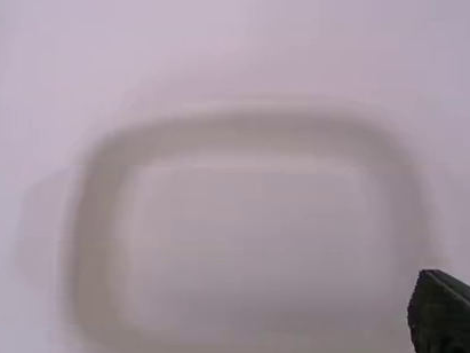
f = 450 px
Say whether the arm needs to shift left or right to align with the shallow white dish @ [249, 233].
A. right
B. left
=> A
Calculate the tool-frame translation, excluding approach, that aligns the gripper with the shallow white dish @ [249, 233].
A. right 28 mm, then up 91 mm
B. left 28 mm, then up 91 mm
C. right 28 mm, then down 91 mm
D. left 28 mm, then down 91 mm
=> C
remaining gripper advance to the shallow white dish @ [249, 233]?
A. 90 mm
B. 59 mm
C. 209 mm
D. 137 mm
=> D
